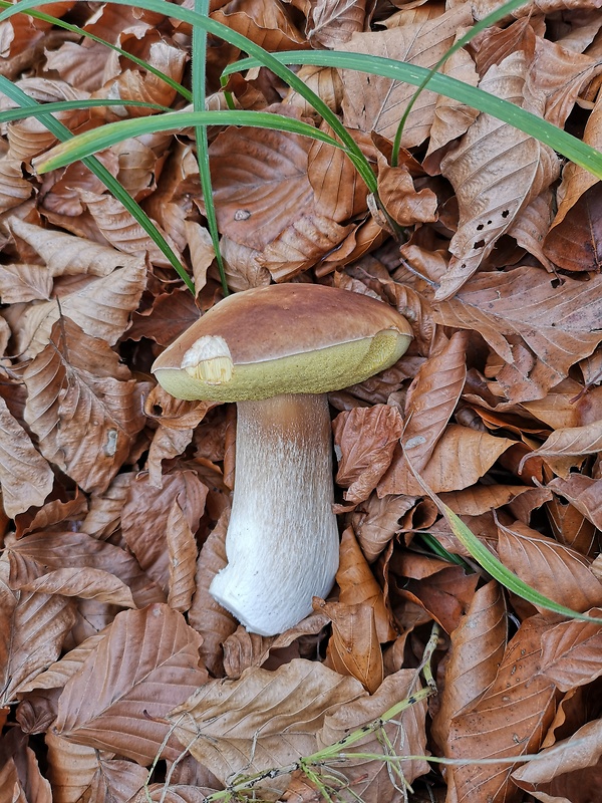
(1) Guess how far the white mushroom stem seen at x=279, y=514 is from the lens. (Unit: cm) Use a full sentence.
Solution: Judging by eye, the white mushroom stem seen at x=279, y=514 is 28.6 centimeters from the camera.
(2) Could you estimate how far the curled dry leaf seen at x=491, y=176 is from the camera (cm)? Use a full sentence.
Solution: Relative to the camera, the curled dry leaf seen at x=491, y=176 sits at a depth of 26.2 centimeters.
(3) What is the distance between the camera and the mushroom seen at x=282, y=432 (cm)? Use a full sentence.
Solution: The distance between the lens and the mushroom seen at x=282, y=432 is 28.7 centimeters.
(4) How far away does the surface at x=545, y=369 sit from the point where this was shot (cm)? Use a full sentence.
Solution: The surface at x=545, y=369 appears at a camera distance of 25.8 centimeters.
